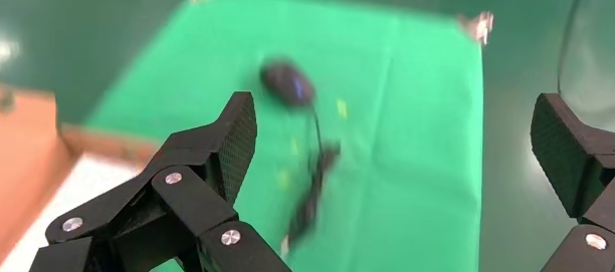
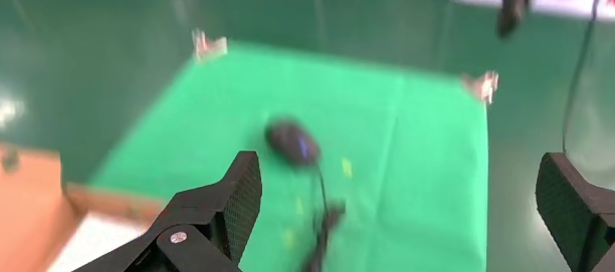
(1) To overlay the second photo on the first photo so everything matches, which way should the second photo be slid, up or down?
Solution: Up
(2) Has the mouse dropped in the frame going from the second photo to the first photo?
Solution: No
